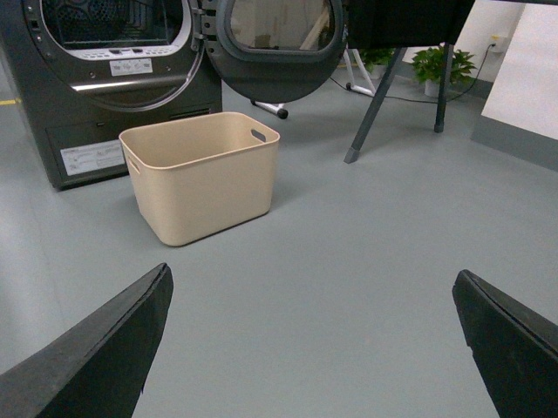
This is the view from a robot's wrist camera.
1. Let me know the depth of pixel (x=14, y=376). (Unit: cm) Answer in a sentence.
In this image, the depth of pixel (x=14, y=376) is roughly 6.0 cm.
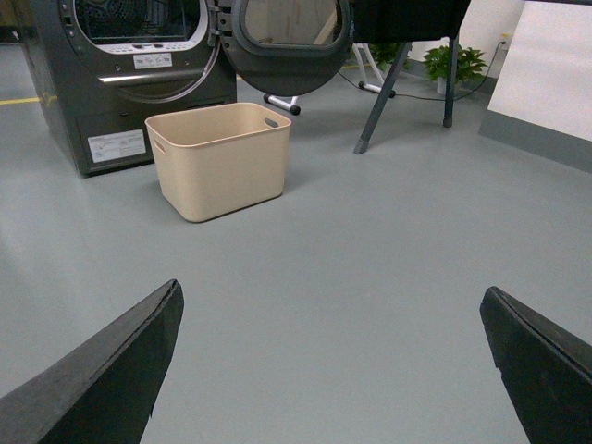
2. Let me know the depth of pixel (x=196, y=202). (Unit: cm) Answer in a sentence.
In this image, the depth of pixel (x=196, y=202) is roughly 104.1 cm.
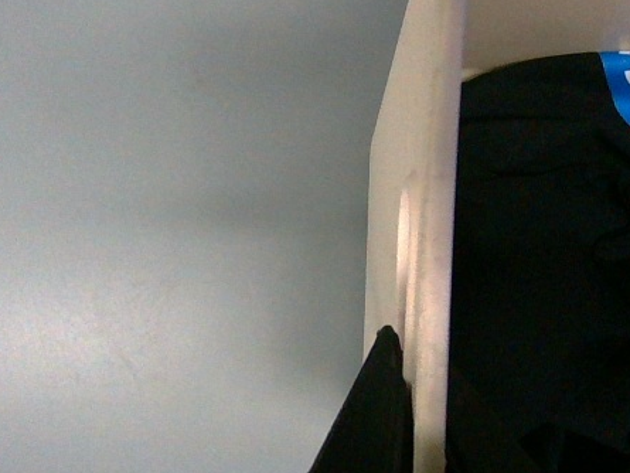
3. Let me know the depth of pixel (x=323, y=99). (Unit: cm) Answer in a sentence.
In this image, the depth of pixel (x=323, y=99) is roughly 27.1 cm.
